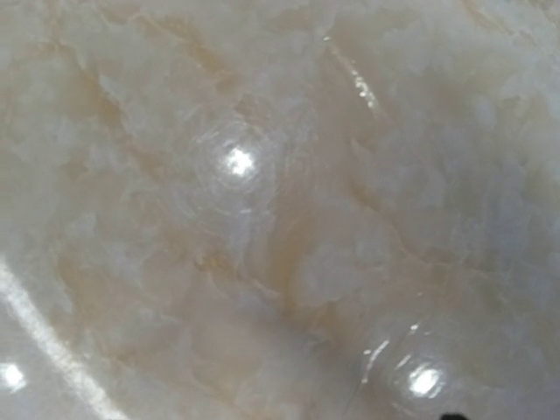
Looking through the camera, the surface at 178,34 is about 198mm away.
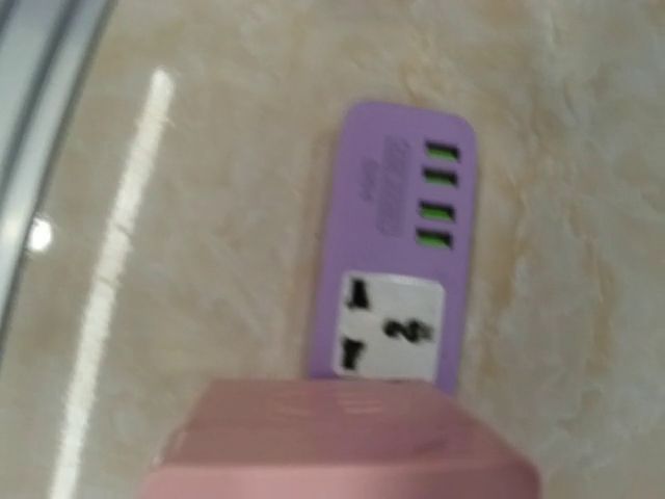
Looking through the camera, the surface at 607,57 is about 230mm away.
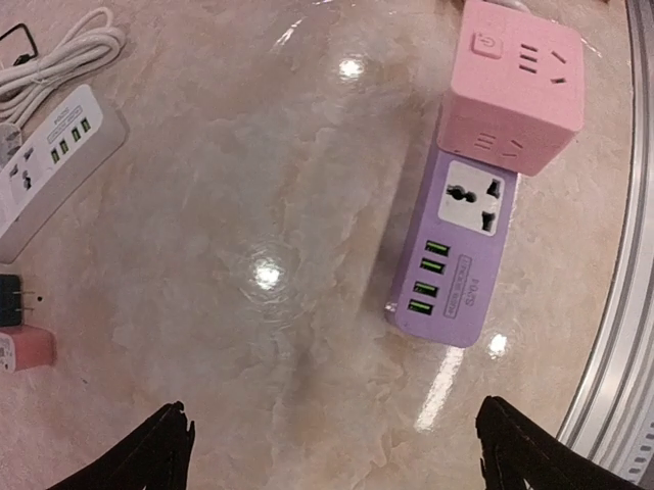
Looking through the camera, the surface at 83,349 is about 209mm away.
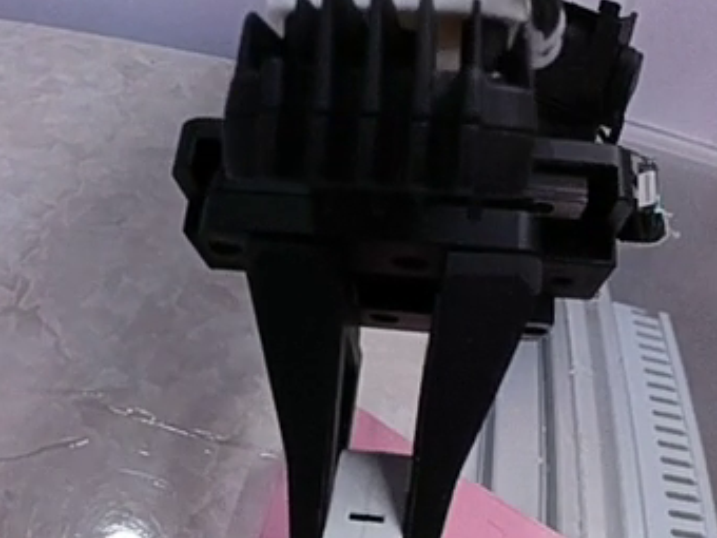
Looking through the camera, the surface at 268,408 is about 316mm away.
